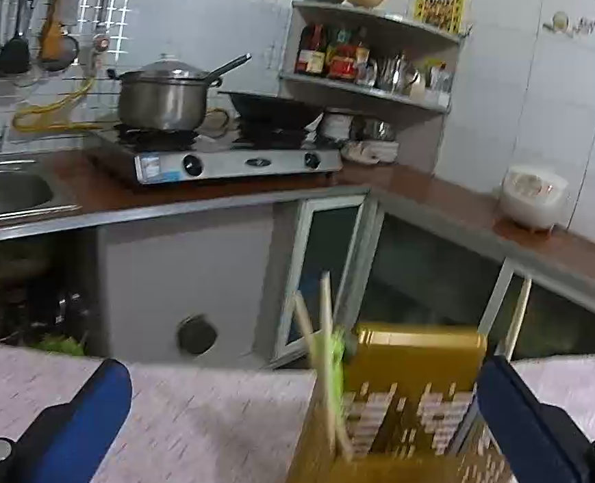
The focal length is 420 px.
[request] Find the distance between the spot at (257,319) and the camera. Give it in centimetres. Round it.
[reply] 139 centimetres.
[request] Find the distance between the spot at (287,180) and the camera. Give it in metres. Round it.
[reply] 1.21 metres.
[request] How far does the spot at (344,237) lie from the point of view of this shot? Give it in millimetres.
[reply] 1439 millimetres.
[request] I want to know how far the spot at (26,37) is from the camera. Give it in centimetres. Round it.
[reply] 90 centimetres.
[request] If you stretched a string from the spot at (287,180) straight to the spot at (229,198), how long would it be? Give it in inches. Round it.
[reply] 11 inches.
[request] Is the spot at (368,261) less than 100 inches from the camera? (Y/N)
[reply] Y.
